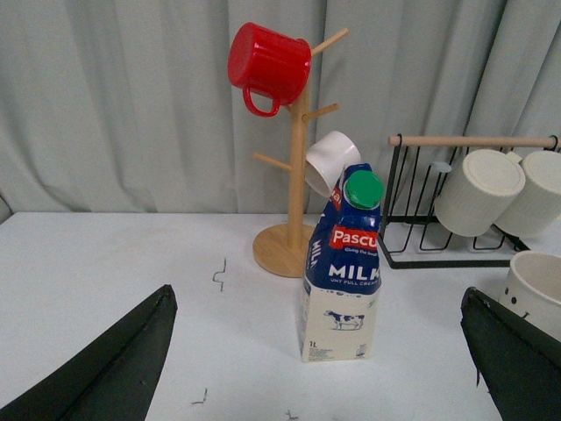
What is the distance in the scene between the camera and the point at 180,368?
367 millimetres

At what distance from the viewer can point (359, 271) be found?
0.964 ft

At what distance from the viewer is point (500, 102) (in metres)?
0.509

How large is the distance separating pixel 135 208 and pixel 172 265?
0.175 metres

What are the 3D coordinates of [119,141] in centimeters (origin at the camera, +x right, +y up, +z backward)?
(-24.9, 11.5, -54.0)

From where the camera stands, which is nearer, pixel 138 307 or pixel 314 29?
pixel 138 307

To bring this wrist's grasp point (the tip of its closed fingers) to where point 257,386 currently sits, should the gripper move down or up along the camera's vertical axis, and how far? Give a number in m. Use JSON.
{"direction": "down", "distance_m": 0.151}

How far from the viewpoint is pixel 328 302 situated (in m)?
0.317

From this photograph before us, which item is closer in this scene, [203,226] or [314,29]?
[314,29]

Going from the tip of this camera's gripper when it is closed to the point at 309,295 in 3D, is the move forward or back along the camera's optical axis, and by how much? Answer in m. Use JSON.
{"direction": "forward", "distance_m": 0.220}

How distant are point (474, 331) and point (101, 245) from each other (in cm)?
56.6

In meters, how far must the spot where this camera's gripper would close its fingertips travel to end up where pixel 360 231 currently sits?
0.185

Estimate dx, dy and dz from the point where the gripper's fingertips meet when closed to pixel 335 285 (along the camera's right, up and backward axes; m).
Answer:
(0.039, -0.039, -0.203)

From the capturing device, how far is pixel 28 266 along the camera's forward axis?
50.4cm

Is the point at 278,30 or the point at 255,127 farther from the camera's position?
the point at 255,127

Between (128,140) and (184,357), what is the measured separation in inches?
13.37

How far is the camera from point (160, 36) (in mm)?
447

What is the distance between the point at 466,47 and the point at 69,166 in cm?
61.6

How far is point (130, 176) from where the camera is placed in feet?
1.890

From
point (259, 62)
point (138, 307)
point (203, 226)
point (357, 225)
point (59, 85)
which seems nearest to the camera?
point (138, 307)

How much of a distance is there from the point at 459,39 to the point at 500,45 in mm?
58

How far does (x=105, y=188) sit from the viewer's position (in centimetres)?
58.8

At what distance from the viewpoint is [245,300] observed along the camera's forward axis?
45.2 cm

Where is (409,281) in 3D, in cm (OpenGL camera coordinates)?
(18.1, -9.1, -48.9)

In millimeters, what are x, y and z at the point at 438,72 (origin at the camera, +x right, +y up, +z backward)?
(224, 203, -491)

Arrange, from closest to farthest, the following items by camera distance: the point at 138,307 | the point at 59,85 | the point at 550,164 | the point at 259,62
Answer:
the point at 138,307 < the point at 259,62 < the point at 550,164 < the point at 59,85

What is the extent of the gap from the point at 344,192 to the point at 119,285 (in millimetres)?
349
